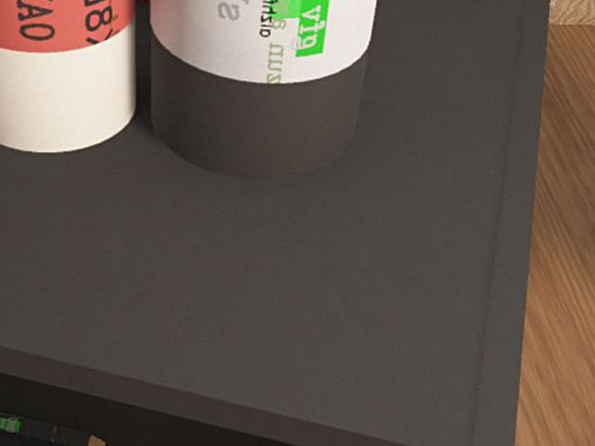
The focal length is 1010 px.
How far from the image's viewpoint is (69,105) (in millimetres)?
339

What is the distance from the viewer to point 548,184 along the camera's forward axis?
797mm

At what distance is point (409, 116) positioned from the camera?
0.386 m

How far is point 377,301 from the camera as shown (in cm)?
31.1

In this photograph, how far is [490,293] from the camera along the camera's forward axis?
317 millimetres

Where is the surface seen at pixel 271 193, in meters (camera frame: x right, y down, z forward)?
(-0.009, -0.010, 0.344)

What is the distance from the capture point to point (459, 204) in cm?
34.9

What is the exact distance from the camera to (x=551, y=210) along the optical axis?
0.773 meters

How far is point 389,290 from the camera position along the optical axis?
31.4 cm

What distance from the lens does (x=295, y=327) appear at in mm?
300
